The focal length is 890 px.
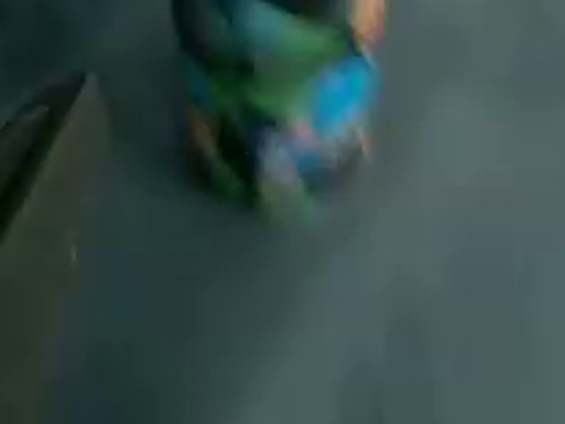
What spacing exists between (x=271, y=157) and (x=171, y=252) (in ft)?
0.181

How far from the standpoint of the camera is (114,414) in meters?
0.299

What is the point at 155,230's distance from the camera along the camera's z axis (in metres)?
0.340

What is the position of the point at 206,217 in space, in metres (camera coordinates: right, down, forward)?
(-0.028, 0.002, 0.342)

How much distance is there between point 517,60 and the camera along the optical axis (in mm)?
384

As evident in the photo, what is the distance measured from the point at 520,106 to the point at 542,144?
0.022 metres

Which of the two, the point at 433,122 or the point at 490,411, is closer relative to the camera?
the point at 490,411

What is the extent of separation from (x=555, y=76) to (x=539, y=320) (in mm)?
123

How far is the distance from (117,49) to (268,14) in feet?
0.525

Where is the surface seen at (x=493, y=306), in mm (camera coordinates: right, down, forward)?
(76, 34, 314)

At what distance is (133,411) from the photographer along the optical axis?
0.983ft

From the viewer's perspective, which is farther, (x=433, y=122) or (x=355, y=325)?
(x=433, y=122)

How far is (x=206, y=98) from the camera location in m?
0.301

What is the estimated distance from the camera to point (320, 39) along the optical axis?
0.878 ft

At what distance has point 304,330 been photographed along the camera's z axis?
31.3cm

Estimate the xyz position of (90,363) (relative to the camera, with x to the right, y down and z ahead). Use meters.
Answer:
(-0.063, 0.050, 0.310)

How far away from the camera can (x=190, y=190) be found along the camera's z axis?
35.0 centimetres

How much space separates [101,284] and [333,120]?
0.103m

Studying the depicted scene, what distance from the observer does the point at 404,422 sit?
0.956ft

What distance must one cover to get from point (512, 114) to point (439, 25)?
6.3 cm
